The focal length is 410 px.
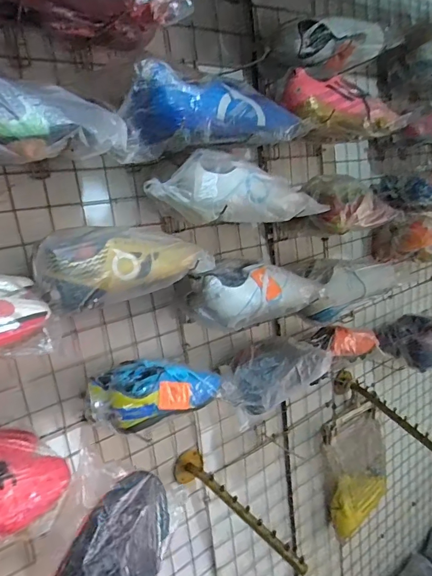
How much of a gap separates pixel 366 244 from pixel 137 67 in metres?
0.792

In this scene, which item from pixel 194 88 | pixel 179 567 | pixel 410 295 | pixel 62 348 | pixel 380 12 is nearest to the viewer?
pixel 194 88

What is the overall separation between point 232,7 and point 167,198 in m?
0.437

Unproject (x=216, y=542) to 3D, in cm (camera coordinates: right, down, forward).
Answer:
(0.1, 57.4, 92.8)

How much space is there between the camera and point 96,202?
674mm

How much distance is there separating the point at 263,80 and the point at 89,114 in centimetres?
43.9

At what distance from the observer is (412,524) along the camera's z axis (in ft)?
4.893

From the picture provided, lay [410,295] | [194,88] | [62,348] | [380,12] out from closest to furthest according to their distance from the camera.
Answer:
1. [194,88]
2. [62,348]
3. [380,12]
4. [410,295]

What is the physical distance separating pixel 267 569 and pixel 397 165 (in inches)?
44.47

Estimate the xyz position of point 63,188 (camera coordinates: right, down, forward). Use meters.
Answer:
(-0.238, -0.155, 0.639)

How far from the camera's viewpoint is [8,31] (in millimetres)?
563

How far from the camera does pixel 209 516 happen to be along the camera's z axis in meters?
0.900

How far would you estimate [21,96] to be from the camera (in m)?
0.441

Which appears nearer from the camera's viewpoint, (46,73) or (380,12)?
(46,73)

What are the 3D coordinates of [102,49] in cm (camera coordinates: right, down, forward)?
(-17.0, -35.7, 61.3)

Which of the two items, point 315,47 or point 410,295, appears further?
point 410,295

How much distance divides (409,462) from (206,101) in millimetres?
1410

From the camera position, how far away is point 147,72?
0.541m

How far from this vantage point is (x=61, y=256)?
0.501m

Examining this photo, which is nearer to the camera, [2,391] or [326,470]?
[2,391]

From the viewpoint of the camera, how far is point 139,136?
56.9cm

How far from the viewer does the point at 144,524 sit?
0.418m

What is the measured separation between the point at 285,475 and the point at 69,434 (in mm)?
599
